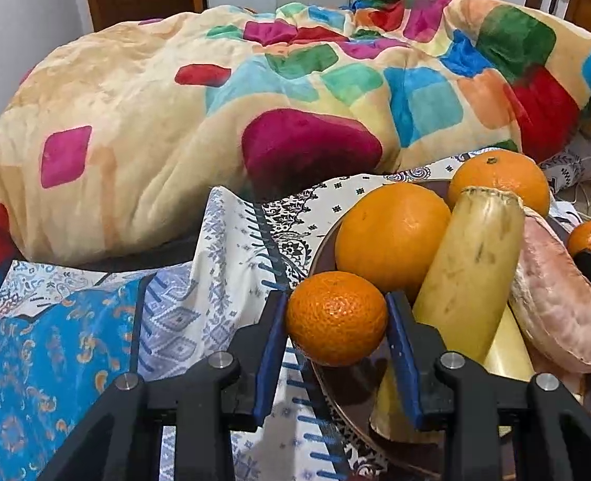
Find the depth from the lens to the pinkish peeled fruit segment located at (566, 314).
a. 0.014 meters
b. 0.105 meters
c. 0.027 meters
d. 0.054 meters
b
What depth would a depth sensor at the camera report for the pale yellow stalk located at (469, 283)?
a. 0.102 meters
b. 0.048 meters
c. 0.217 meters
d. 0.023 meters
a
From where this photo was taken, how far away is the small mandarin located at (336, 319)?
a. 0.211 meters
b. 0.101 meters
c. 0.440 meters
b
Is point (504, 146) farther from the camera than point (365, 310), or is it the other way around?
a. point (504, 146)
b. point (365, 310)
a
